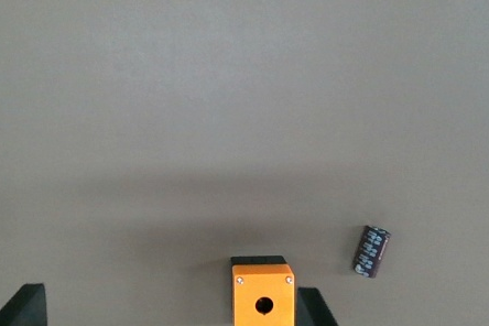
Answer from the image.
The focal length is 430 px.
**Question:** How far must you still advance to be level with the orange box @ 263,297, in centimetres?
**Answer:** 34.6 centimetres

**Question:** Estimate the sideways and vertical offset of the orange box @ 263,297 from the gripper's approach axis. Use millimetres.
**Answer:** 89 millimetres right and 174 millimetres down

